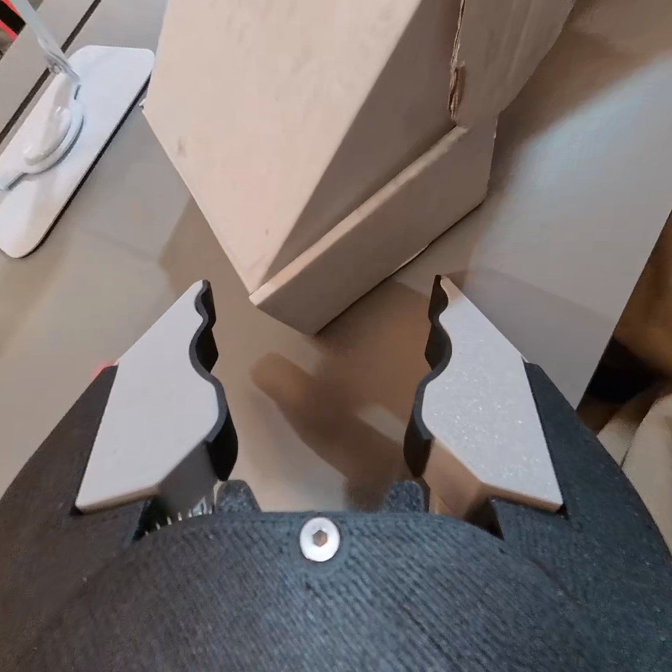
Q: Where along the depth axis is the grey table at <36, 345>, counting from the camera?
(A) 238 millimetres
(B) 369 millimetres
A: A
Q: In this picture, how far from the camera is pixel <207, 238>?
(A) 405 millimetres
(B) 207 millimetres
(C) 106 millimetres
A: B
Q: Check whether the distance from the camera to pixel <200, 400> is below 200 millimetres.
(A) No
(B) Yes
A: B
